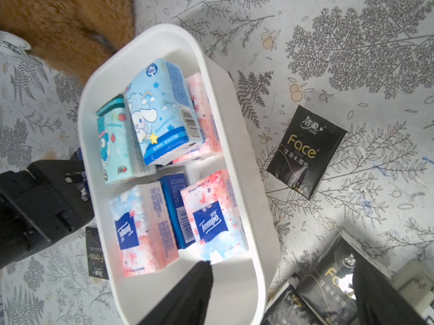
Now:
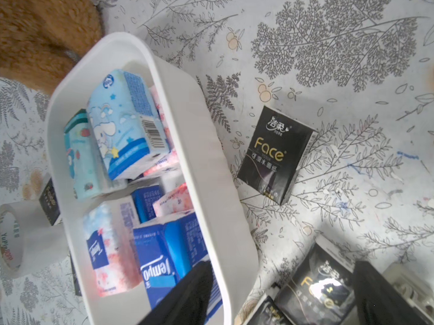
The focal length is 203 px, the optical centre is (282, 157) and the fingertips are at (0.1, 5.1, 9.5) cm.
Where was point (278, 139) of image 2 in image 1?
[312, 137]
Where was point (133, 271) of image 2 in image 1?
[161, 253]
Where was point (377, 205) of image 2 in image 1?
[399, 205]
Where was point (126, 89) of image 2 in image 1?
[168, 79]
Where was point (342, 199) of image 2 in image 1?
[366, 198]
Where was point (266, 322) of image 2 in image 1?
[287, 309]
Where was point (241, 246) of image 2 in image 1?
[268, 236]
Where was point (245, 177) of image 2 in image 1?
[275, 171]
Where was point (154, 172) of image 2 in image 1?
[183, 161]
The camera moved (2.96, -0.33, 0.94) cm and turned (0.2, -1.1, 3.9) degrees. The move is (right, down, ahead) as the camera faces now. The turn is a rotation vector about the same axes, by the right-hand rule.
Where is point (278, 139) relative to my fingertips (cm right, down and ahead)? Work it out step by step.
Same point in image 1: (312, 137)
Lens distortion: small
With the camera's turn undone = (312, 137) rotated by (-0.2, 1.1, -3.9) degrees = (315, 136)
Disparity in x = 315 - 278 = 37 px
Pixels from centre = 315 - 282 = 33 px
Depth = (focal length · move right - pixels from centre · move ahead) / disparity = (203 · 2.96 - 33 · 0.94) / 37 = (600.88 - 31.02) / 37 = 569.86 / 37 = 15.4 cm
Right of the camera = (x - centre x) · depth / focal length = (278 - 282) · 15.4 / 203 = -0.3 cm
Down from the camera = (y - centre y) · depth / focal length = (139 - 157) · 15.4 / 203 = -1.4 cm
Offset = (right, down, depth) - fingertips = (-0.3, -1.4, 15.4) - (0.1, 5.1, 9.5) = (-0.4, -6.5, 5.9) cm
Between the fingers? no
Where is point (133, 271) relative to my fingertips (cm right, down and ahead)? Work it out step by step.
Same point in image 1: (161, 253)
Lens distortion: small
With the camera's turn undone = (161, 253) rotated by (-0.2, 1.1, -3.9) degrees = (173, 261)
Disparity in x = 173 - 133 = 40 px
Pixels from centre = 173 - 282 = -109 px
Depth = (focal length · move right - pixels from centre · move ahead) / disparity = (203 · 2.96 - (-109) · 0.94) / 40 = (600.88 - (-102.46)) / 40 = 703.34 / 40 = 17.6 cm
Right of the camera ≈ -12.9 cm
Down from the camera ≈ 9.3 cm
Offset = (right, down, depth) - fingertips = (-12.9, 9.3, 17.6) - (0.1, 5.1, 9.5) = (-13.0, 4.2, 8.1) cm
Between the fingers? no
